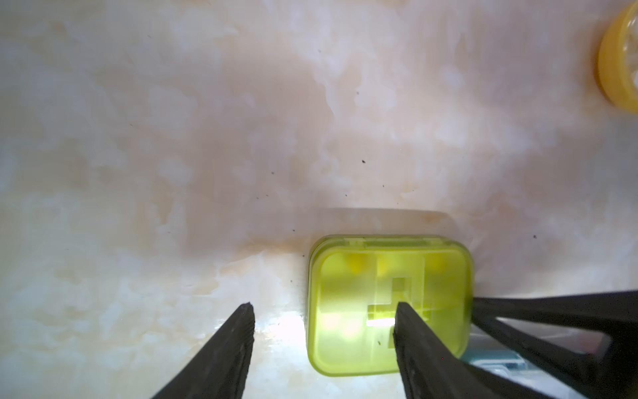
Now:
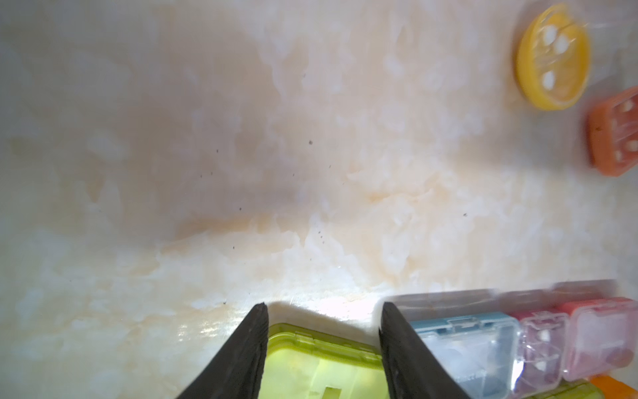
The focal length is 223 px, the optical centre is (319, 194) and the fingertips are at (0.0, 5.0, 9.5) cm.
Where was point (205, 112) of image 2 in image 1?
[261, 136]
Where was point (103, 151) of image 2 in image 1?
[171, 176]
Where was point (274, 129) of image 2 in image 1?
[327, 149]
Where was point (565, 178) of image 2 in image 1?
out of view
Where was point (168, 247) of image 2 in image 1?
[227, 267]
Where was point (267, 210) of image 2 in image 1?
[320, 232]
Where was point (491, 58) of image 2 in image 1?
[565, 59]
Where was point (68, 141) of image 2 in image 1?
[143, 168]
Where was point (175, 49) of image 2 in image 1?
[236, 78]
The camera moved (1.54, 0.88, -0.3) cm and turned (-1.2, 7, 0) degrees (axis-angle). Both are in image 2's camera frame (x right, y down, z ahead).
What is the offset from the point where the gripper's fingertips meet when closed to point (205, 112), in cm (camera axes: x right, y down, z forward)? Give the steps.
In image 1: (261, 136)
Lens distortion: small
With the camera's turn undone = (261, 136) rotated by (1.2, -7, 0) degrees = (230, 128)
Disparity in x = 230 − 205 = 25 px
Pixels from centre = 230 − 319 = -89 px
Depth = (focal length × move right − pixels from centre × move ahead) ÷ disparity = (223 × 1.54 − (-89) × (-0.3)) ÷ 25 = (343.42 − 26.7) ÷ 25 = 316.72 ÷ 25 = 12.7 cm
Right of the camera ≈ -6.6 cm
Down from the camera ≈ -4.3 cm
From the fingertips = (right, down, depth) − fingertips = (-6.6, -4.3, 12.7) − (0.0, 5.0, 9.5) = (-6.6, -9.3, 3.2) cm
Would the fingertips close on that exact spot? no
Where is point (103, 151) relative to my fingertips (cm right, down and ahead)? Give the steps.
In image 1: (171, 176)
Lens distortion: small
With the camera's turn undone = (171, 176) rotated by (1.2, -7, 0) degrees = (128, 169)
Disparity in x = 128 − 103 = 25 px
Pixels from centre = 128 − 319 = -191 px
Depth = (focal length × move right − pixels from centre × move ahead) ÷ disparity = (223 × 1.54 − (-191) × (-0.3)) ÷ 25 = (343.42 − 57.3) ÷ 25 = 286.12 ÷ 25 = 11.4 cm
Right of the camera = (x − centre x) × depth ÷ focal length = (103 − 319) × 11.4 ÷ 223 = -11.0 cm
Down from the camera = (y − centre y) × depth ÷ focal length = (151 − 194) × 11.4 ÷ 223 = -2.2 cm
From the fingertips = (right, down, depth) − fingertips = (-11.0, -2.2, 11.4) − (0.0, 5.0, 9.5) = (-11.0, -7.2, 1.9) cm
Would the fingertips close on that exact spot? no
